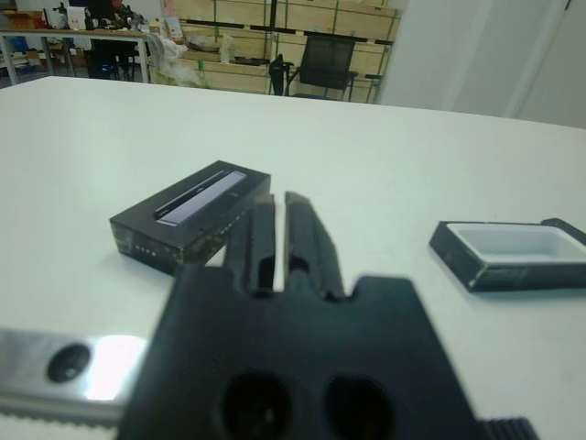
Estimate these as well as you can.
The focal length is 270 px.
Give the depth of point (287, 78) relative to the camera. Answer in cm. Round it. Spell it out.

Two hundred forty centimetres

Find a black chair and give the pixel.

(325, 61)

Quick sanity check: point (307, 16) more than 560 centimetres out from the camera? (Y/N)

N

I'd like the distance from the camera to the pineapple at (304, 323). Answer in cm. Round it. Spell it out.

No pineapple visible

